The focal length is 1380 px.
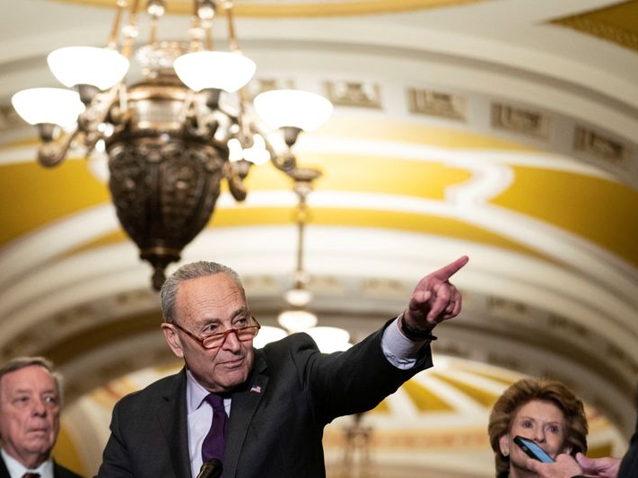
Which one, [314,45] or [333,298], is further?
[333,298]

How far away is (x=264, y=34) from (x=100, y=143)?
4.55 feet

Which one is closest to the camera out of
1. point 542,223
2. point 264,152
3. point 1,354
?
point 264,152

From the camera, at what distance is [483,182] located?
38.5 feet

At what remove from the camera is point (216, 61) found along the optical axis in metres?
6.40

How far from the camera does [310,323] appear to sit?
11.7 meters

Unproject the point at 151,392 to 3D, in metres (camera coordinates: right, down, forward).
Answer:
(-0.39, 0.36, 3.22)

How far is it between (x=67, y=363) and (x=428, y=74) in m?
9.08

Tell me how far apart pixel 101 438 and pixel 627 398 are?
8749 mm

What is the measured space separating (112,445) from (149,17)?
560 centimetres

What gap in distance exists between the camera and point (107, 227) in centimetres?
1272

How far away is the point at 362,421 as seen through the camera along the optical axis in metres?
21.3

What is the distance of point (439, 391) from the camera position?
2291 cm

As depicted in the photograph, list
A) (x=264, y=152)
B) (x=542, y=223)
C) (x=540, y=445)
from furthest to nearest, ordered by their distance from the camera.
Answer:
1. (x=542, y=223)
2. (x=264, y=152)
3. (x=540, y=445)

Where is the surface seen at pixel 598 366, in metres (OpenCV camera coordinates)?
(3.19, 1.45, 15.73)

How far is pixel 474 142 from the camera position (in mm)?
10841

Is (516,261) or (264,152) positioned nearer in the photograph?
(264,152)

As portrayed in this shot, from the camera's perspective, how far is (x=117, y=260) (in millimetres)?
14026

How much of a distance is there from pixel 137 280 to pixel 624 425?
6081 millimetres

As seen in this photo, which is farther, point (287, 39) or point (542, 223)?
point (542, 223)

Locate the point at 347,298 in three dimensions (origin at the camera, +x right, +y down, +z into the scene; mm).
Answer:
(317, 653, 15232)

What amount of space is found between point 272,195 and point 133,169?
5.90 metres

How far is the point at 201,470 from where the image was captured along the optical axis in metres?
2.82
